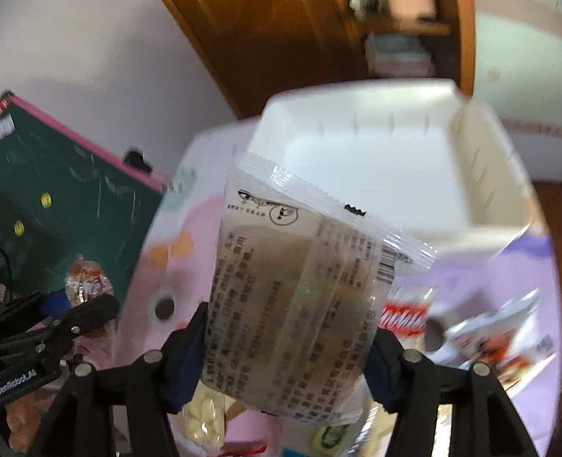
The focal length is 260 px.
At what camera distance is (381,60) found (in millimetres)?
831

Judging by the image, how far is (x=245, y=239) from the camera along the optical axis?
96 millimetres

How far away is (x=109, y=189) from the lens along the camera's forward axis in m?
0.580

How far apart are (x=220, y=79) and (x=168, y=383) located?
1721 millimetres

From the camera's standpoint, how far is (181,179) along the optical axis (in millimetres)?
508

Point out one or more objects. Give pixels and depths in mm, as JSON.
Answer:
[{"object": "translucent packet", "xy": [297, 307], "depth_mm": 85}]

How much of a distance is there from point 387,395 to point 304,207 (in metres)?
0.075

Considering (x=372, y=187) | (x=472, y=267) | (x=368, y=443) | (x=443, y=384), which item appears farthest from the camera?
(x=372, y=187)

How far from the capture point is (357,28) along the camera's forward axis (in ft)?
3.203

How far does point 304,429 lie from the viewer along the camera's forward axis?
20.3cm

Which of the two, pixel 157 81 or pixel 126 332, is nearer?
pixel 126 332

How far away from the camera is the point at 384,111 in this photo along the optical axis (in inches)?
13.44

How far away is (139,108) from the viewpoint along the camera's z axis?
0.919 meters

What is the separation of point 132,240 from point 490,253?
2.459 feet

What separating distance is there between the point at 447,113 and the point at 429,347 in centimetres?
32.9

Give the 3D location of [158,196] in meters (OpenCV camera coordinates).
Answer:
(-0.364, -0.098, 0.697)

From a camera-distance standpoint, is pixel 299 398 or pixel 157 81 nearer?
pixel 299 398

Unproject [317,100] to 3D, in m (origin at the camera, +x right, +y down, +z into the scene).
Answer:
(0.056, -0.198, 0.355)
